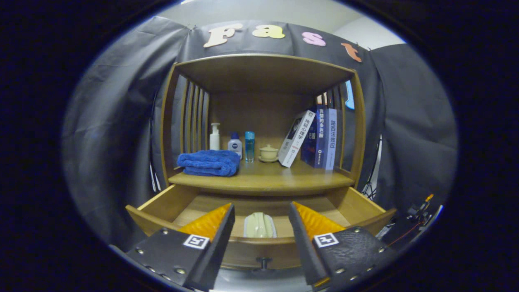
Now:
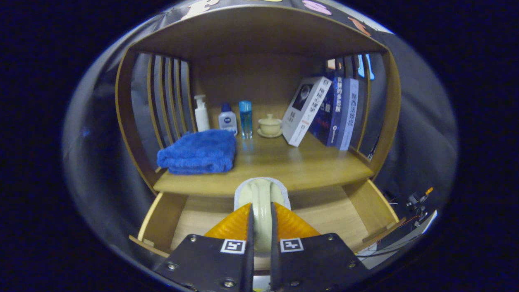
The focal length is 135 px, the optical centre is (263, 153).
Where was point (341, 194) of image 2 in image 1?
[330, 206]
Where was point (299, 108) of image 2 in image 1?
[291, 138]
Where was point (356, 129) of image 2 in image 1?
[338, 150]
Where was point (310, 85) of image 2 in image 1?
[300, 118]
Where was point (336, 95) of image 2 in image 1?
[319, 124]
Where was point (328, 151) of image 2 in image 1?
[315, 171]
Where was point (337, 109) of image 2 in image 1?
[320, 136]
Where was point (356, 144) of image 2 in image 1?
[339, 163]
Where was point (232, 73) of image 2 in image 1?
[242, 109]
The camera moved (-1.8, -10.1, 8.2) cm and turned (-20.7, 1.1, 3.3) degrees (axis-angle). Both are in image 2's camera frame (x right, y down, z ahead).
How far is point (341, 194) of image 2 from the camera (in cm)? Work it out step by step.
Match in image 1: (330, 206)
Lens distortion: too large to triangulate
Depth ~ 35.0 cm
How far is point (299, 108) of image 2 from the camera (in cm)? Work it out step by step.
Match in image 1: (291, 138)
Lens distortion: too large to triangulate
Depth ~ 38.5 cm
